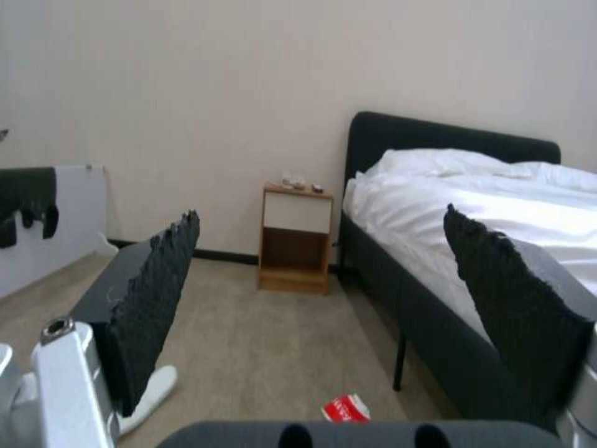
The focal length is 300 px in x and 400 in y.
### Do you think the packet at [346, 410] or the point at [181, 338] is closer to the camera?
the packet at [346, 410]

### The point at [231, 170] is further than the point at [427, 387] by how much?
0.82 m

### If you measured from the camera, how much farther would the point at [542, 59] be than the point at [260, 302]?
0.44 m

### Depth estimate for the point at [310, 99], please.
1.92 m

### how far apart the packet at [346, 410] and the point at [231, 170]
1.37 m

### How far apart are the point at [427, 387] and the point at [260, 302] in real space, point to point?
0.82 m

